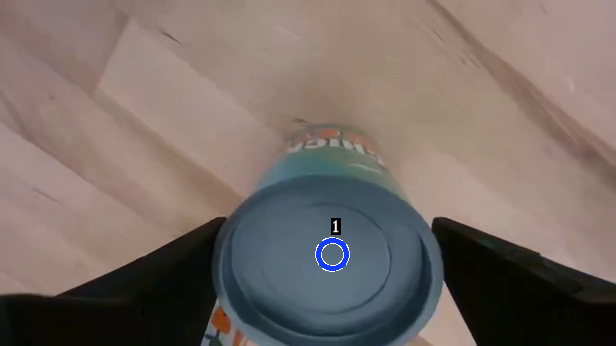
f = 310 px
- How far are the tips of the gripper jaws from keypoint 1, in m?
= 0.019
